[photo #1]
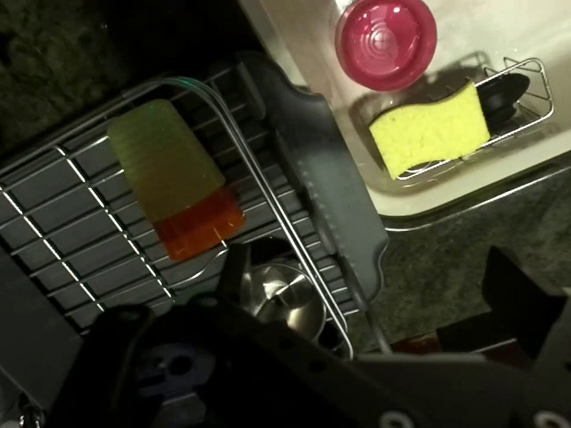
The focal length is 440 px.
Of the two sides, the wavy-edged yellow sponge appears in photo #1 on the right.
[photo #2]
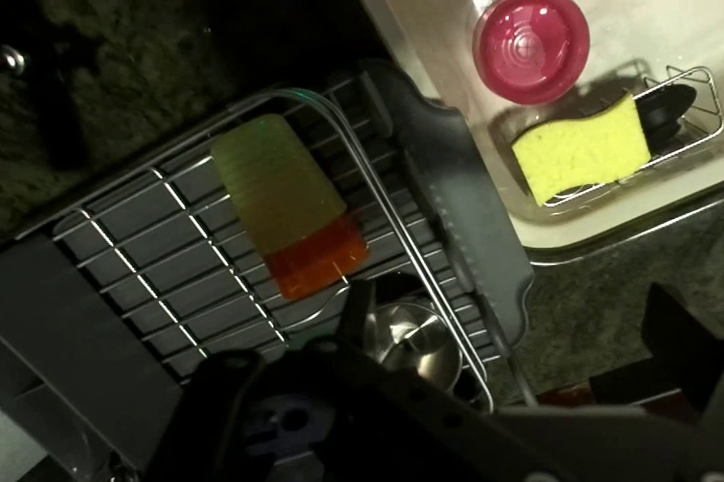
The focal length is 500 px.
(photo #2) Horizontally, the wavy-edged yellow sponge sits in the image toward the right.
